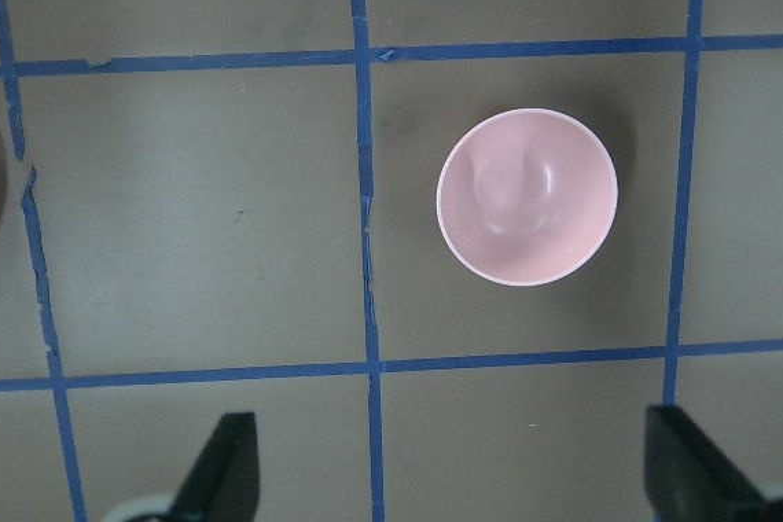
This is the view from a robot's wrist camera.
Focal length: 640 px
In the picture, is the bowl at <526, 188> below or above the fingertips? Above
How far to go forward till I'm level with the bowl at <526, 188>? 12 inches
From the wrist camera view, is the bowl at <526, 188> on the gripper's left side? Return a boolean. False
